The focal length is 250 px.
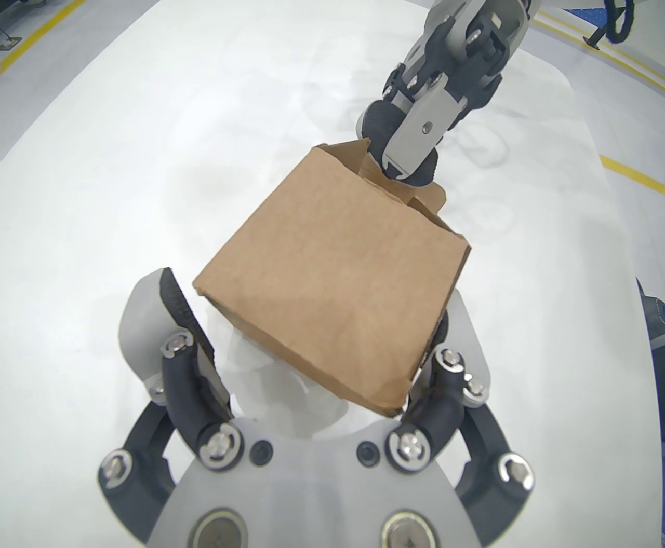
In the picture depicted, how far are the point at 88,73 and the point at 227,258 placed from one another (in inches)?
11.52

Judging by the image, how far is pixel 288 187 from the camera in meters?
0.10

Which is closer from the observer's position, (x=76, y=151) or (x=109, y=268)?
(x=109, y=268)

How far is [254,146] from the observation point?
0.21 meters

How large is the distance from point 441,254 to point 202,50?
317 millimetres

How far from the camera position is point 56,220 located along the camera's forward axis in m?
0.16

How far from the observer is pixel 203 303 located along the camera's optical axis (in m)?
0.16

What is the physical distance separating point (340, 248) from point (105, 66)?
31.6 cm

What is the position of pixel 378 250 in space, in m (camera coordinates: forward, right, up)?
(0.097, 0.023, 0.011)

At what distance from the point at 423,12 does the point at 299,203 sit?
0.47 m

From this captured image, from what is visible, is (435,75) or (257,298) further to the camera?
(435,75)

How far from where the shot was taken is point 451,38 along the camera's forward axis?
4.56 inches

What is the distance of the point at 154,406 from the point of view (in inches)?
3.16

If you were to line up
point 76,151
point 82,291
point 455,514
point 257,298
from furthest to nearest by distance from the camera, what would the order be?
1. point 76,151
2. point 82,291
3. point 257,298
4. point 455,514

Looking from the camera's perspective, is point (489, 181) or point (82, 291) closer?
point (82, 291)

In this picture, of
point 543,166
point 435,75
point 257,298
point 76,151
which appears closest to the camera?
point 257,298

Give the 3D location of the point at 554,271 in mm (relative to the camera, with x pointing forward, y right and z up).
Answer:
(212, 211, 6)

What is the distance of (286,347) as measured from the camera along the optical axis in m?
0.08

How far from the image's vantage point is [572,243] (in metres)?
0.23

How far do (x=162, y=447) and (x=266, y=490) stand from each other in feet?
0.16

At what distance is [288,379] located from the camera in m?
0.15

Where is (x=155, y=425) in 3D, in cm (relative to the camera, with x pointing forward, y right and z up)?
(7.5, -5.1, -4.6)

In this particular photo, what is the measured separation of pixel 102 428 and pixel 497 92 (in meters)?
0.50
